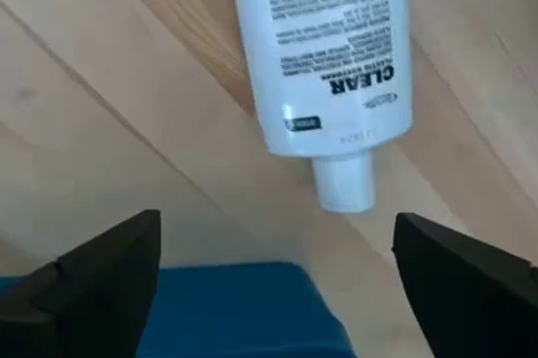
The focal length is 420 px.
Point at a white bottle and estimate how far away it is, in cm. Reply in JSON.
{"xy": [318, 18], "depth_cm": 15.7}
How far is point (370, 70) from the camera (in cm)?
16.6
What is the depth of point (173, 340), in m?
0.17
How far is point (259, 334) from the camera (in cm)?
17.4
